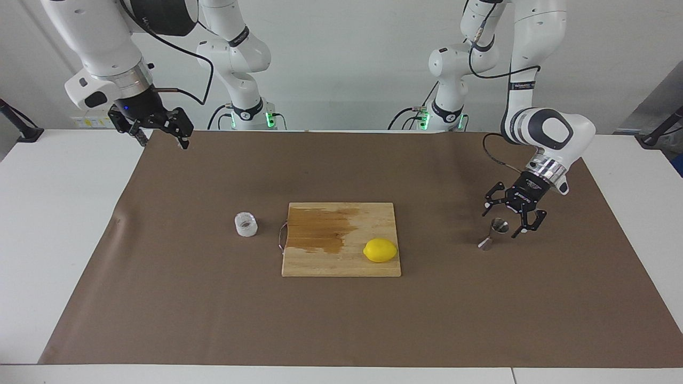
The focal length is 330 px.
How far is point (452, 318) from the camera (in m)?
0.845
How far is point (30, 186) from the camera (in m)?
1.070
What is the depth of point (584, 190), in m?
1.102
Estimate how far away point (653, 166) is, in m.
1.178
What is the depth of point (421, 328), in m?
0.829
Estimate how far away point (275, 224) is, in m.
1.005
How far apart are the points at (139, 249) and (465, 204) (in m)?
0.997
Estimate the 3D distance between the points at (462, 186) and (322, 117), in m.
1.147
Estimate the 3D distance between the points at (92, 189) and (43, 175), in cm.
19.3
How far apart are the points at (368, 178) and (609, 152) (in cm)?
90.8
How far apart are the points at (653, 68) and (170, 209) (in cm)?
244.1
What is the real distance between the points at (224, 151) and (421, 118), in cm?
83.2
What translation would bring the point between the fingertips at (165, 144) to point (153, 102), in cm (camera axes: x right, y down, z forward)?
4.3, -6.1, -11.9
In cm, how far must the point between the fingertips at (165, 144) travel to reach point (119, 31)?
27.5
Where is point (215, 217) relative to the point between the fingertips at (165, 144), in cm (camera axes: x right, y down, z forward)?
-0.2, 18.5, 29.3
